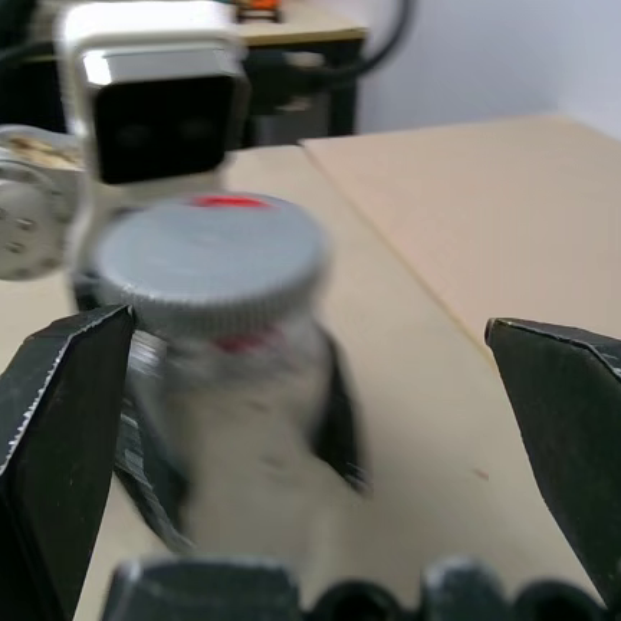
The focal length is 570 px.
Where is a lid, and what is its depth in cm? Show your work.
Position in the image: (206, 265)
Edge pixels: (97, 269), (325, 262)
Size in pixels = √((325 − 97)² + (269 − 262)²) = 228 px
Physical size ≈ 4.6 cm
Distance from the camera = focal length × physical size / size in pixels = 570 × 4.6 / 228 = 11.5 cm
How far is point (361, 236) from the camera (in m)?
0.512
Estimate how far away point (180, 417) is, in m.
0.115
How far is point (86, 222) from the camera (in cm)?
19.2
